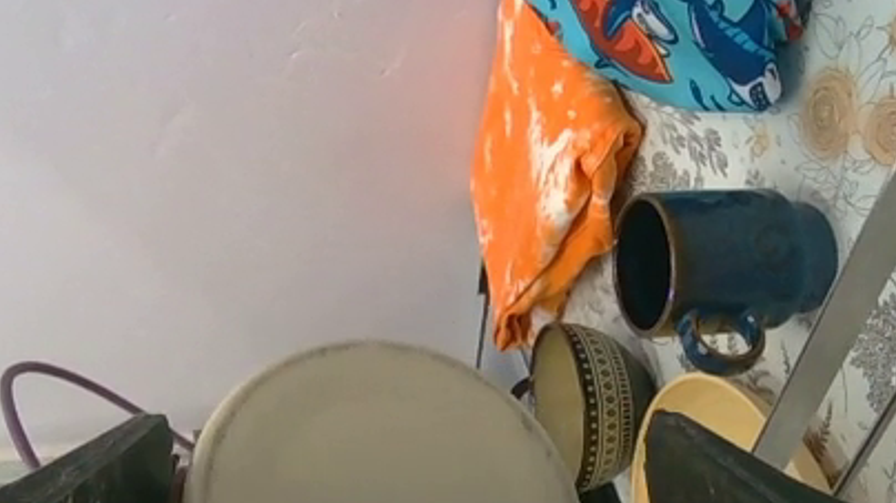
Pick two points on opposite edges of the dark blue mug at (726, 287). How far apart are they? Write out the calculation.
True span ≈ 7.8 cm
Edges: (726, 191), (726, 373)
Span in the image = 373 - 191 = 182 px
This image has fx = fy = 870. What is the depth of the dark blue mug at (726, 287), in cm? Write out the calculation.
Distance from the camera = focal length · true span / span in the image = 870 · 7.8 / 182 = 37.3 cm
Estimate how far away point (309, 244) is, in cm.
89.5
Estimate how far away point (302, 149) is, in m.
0.820
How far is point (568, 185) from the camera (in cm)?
57.9
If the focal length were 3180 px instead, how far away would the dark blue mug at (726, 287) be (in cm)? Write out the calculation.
Distance from the camera = focal length · true span / span in the image = 3180 · 7.8 / 182 = 136.3 cm
